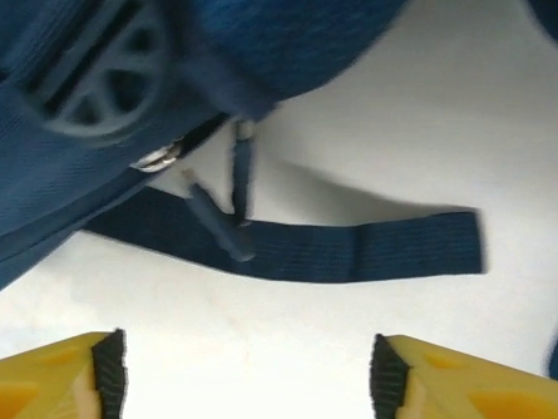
Query: Determine whether the loose strap @ (345, 246) is located at a distance greater than 400 millimetres from the camera. Write 1 for yes and 0 for no.
Result: 0
Query: Taking depth into account, what's the distance between the spot at (489, 79) and the loose strap @ (345, 246)?
Result: ~92 millimetres
Query: Quick one: depth of the spot at (243, 346)?
Result: ~247 millimetres
Query: Based on this photo, what's the distance between the spot at (324, 295) and the spot at (393, 363)?
Result: ~146 millimetres
Query: Find the distance between the spot at (319, 246) and the camera.
Result: ~223 millimetres
Query: For this image, is the spot at (393, 363) less than 50 millimetres away from the camera? Write 1 for yes and 0 for no.
Result: 0
Query: How far away from the viewer does the spot at (275, 369) sit?
Result: ~237 millimetres
